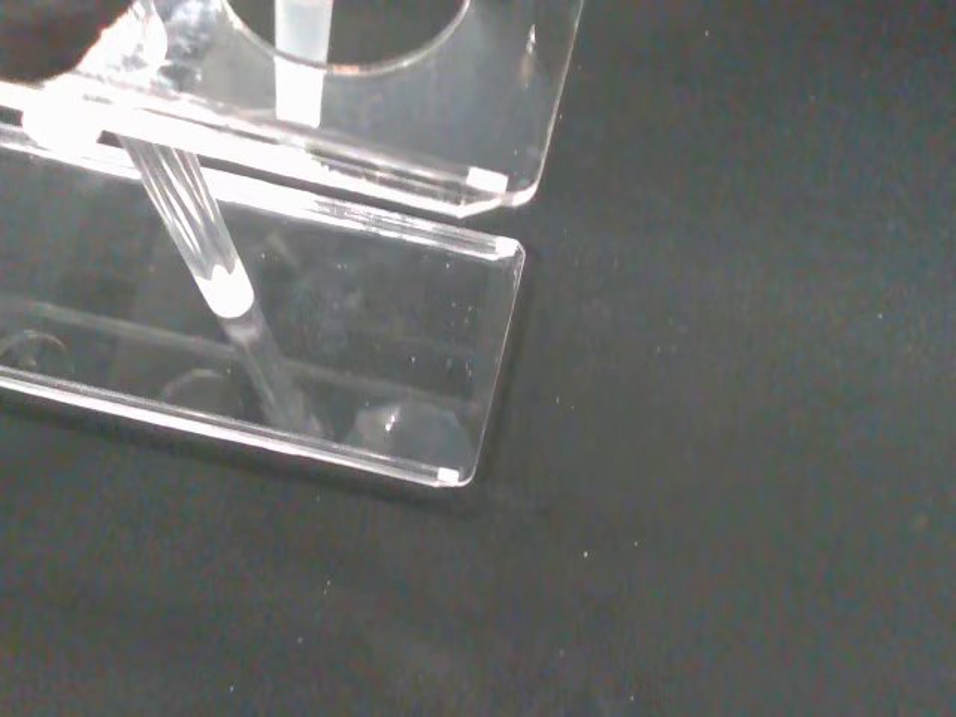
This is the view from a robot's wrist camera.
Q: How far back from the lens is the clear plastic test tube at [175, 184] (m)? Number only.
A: 0.251
